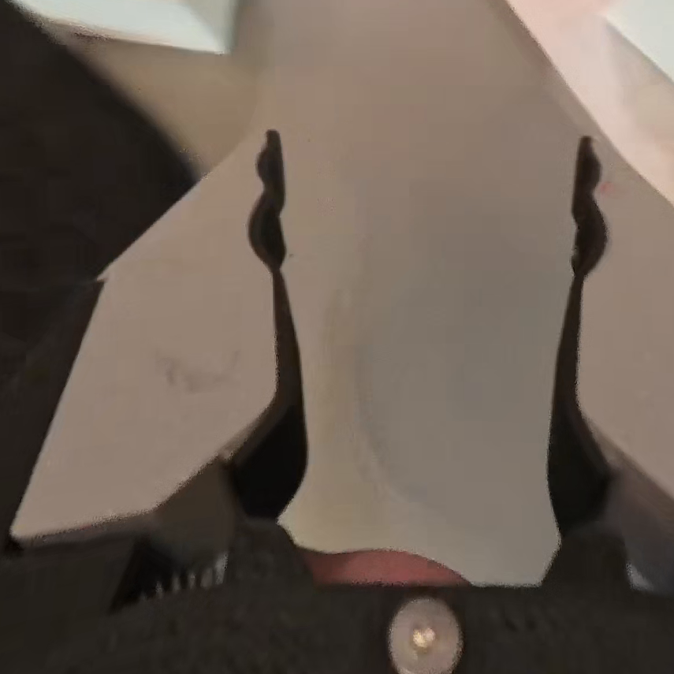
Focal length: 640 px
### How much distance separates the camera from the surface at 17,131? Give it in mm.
184

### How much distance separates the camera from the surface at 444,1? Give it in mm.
186

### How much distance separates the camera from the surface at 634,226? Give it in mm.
95

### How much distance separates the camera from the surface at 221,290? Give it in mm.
93

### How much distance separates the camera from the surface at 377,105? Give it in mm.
193

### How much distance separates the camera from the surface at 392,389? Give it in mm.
207

